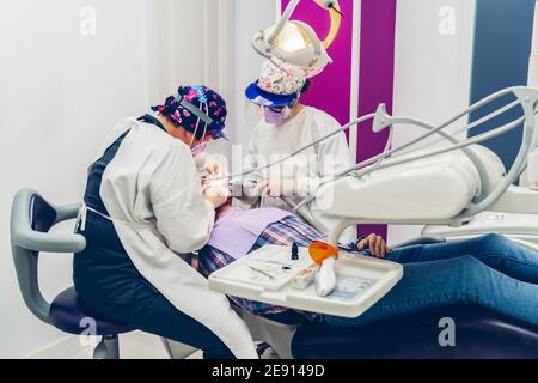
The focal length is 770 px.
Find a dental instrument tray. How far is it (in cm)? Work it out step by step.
Position in the image: (300, 284)
Opposite edges: (209, 277), (393, 284)
Size in pixels = sqrt((393 - 209)**2 + (284 - 277)**2) = 184 px
Actual size ~ 49.1 cm
Distance from the camera = focal length * actual size / size in pixels = 770 * 49.1 / 184 = 205.5 cm
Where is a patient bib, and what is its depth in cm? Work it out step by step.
Position in the image: (243, 229)
Opposite edges: (211, 245), (285, 211)
Size in pixels = sqrt((285 - 211)**2 + (245 - 211)**2) = 81 px
Actual size ~ 26.4 cm
Distance from the camera = focal length * actual size / size in pixels = 770 * 26.4 / 81 = 251.0 cm
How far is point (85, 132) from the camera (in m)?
3.208
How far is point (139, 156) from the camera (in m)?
2.314
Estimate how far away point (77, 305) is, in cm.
245.9
